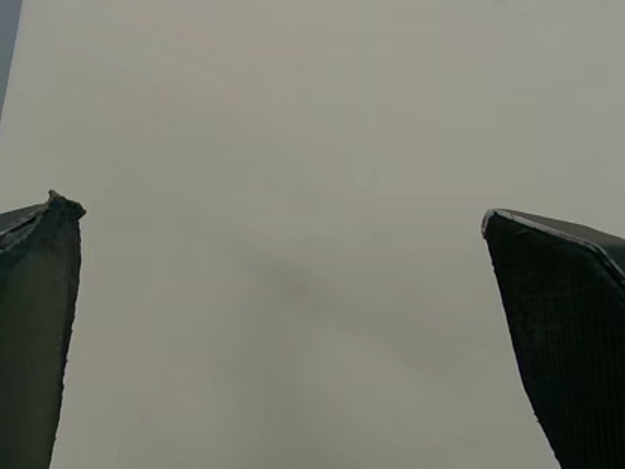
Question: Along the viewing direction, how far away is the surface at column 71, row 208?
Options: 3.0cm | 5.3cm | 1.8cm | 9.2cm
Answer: 9.2cm

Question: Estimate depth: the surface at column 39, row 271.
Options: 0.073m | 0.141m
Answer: 0.073m

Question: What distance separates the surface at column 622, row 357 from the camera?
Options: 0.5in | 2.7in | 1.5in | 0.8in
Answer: 2.7in

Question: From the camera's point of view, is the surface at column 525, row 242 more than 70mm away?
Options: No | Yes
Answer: Yes

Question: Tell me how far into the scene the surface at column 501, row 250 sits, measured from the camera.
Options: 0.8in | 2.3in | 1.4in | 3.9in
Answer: 3.9in

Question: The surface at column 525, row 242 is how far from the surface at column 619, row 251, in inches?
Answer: 0.7in.

